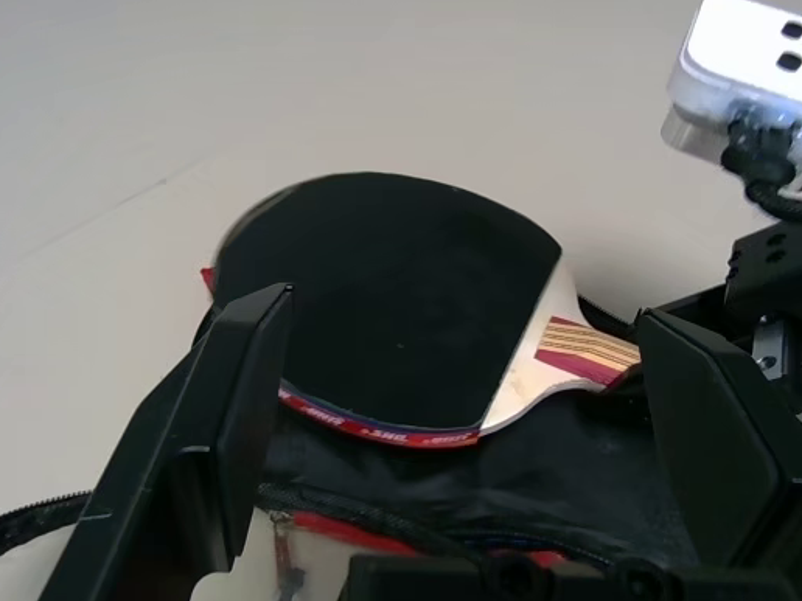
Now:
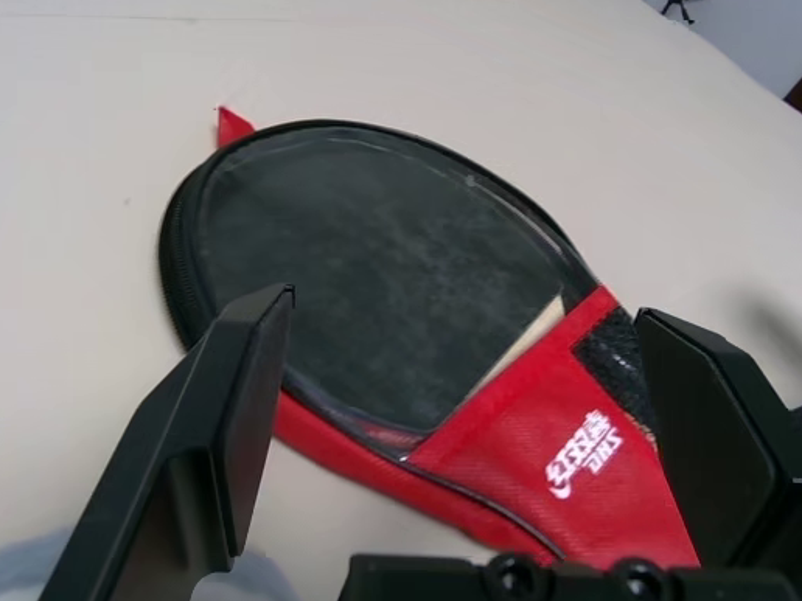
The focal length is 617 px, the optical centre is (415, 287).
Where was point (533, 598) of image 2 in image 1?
on the gripper
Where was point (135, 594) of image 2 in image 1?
on the gripper
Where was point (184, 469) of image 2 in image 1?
on the gripper
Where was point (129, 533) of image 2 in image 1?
on the gripper
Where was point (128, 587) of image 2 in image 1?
on the gripper
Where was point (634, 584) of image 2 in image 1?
on the gripper
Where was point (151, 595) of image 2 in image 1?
on the gripper
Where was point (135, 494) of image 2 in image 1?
on the gripper
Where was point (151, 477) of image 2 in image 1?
on the gripper
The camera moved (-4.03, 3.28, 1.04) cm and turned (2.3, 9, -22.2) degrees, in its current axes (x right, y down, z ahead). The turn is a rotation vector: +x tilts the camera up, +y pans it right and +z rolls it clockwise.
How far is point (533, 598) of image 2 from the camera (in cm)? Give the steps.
Match in image 1: it moves with the camera, so can't triangulate
Depth by eye ≈ 5.8 cm
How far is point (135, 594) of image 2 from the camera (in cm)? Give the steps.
Match in image 1: it moves with the camera, so can't triangulate
Depth by eye ≈ 6.7 cm
